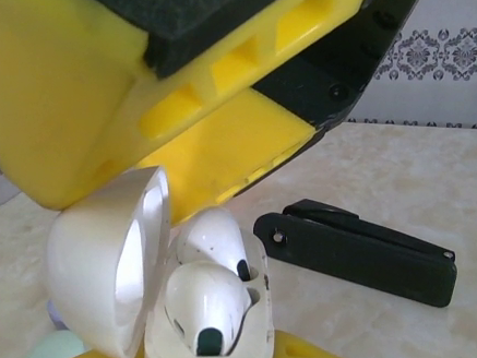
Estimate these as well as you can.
Suppose the lid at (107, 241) gets flicked horizontally so it crosses the whole picture before leaving. Does it go left or right? right
If this photo were mirrored by mistake, on which side of the whitish earbud at (206, 298) would the lid appear, left or right? right
